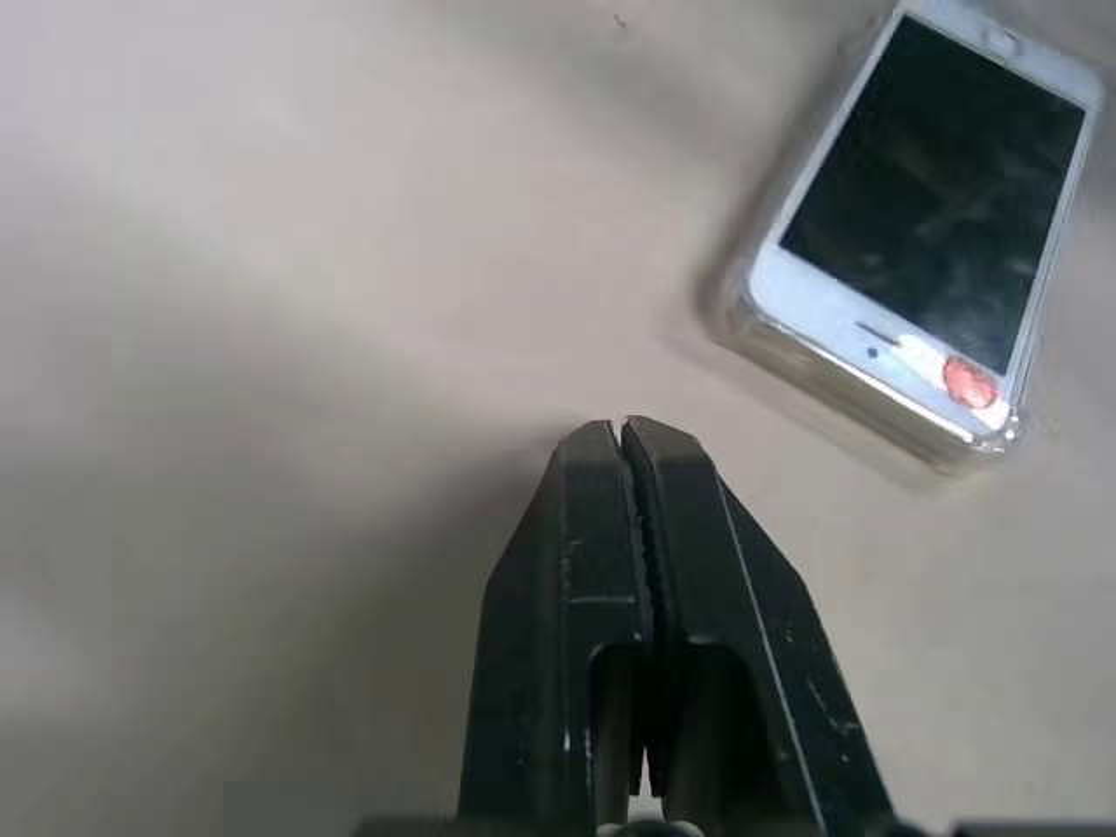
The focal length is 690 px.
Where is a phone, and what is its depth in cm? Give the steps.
Pixel: (897, 274)
Edge pixels: (815, 142), (1045, 287)
Apparent span = sqrt((1045 - 815)^2 + (287 - 142)^2) = 272 px
Physical span: about 5.2 cm
Distance from the camera = focal length * physical span / apparent span = 690 * 5.2 / 272 = 13.2 cm
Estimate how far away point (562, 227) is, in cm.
12.6
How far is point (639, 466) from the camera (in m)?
0.078
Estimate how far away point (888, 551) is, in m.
0.111
